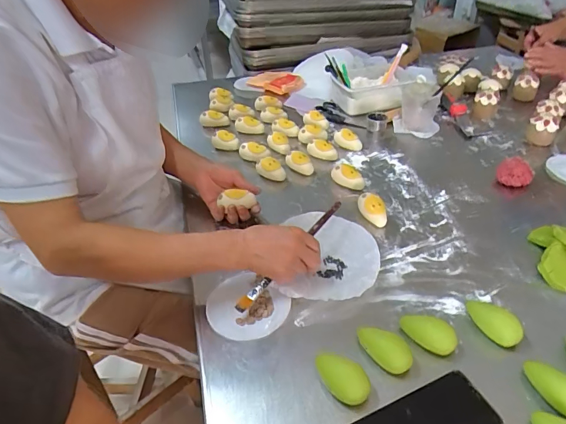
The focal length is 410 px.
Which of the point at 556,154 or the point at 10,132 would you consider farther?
the point at 556,154

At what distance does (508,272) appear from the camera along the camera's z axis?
1.986ft

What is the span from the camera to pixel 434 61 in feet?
4.42

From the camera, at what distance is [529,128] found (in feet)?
2.91

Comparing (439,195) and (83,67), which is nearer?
(83,67)

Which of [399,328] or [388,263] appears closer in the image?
[399,328]

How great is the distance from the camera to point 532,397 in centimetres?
45.5

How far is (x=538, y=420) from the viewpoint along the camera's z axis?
42.2 cm

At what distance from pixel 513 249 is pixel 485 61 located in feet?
2.94

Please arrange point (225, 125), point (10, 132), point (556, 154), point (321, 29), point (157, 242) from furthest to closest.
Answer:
point (321, 29), point (225, 125), point (556, 154), point (157, 242), point (10, 132)

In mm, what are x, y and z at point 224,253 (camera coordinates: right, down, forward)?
(-78, 56, 551)

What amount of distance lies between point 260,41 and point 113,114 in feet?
2.61

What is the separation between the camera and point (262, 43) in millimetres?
1266

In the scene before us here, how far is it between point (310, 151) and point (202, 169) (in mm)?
249

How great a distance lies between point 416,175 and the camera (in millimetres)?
817

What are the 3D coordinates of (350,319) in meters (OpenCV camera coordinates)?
(0.093, 0.148, 0.558)

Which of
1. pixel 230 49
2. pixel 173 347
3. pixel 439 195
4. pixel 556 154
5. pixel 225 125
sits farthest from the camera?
pixel 230 49

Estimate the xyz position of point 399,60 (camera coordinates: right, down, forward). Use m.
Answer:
(0.319, -0.411, 1.098)

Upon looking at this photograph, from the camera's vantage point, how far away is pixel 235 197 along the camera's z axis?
0.71 metres

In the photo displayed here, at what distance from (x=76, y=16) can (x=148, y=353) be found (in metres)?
0.48

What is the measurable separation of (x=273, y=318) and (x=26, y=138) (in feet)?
1.20

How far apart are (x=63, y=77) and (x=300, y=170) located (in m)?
0.45

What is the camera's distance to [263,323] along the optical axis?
552 mm
